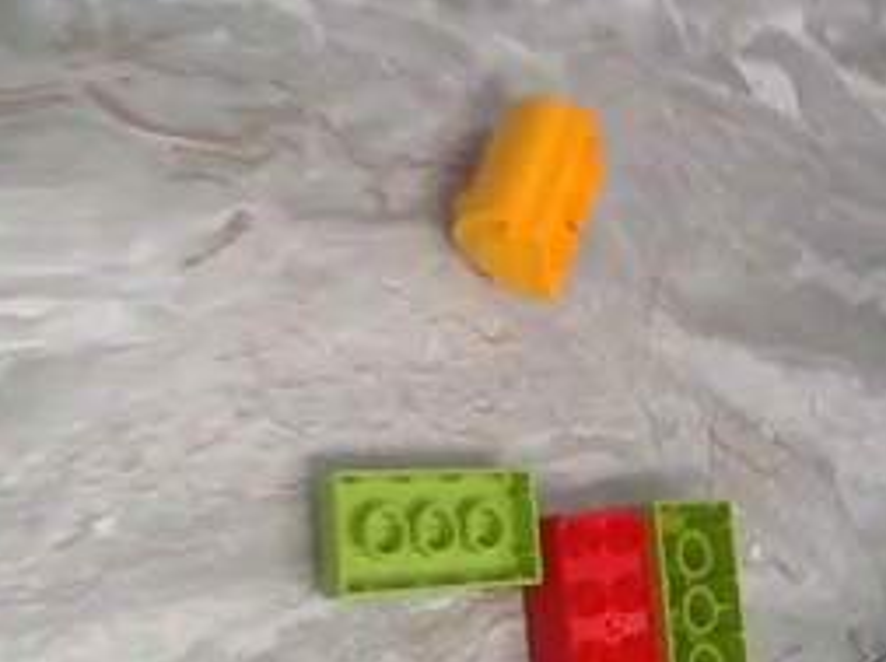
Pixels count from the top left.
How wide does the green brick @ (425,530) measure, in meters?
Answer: 0.033 m
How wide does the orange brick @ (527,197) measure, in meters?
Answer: 0.038 m
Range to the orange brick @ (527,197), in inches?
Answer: 14.9 in
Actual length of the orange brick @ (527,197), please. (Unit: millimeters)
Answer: 56 mm
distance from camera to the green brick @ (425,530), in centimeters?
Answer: 36.3 cm
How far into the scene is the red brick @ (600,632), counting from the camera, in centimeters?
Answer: 37.6 cm
